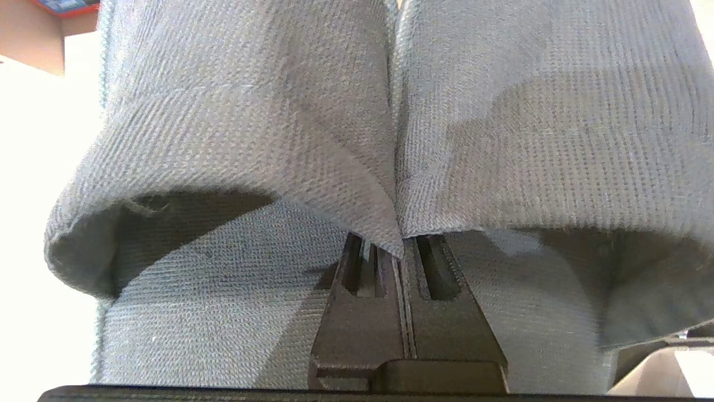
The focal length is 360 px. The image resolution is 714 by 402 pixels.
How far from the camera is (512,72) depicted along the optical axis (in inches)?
4.99

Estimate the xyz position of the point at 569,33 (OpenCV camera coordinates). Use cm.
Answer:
(7.5, -6.1, 12.9)

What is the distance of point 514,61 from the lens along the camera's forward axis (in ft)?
0.423

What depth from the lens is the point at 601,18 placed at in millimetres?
127

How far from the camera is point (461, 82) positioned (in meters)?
0.130

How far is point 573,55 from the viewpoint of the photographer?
12.5 cm

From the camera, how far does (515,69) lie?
0.417ft

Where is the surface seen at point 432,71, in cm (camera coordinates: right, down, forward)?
(2.7, -5.0, 13.7)

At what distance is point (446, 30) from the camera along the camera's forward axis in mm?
141

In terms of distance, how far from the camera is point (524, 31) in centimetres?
13.3

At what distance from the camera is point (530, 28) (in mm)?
133

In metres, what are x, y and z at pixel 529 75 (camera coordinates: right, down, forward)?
(0.058, -0.044, 0.124)
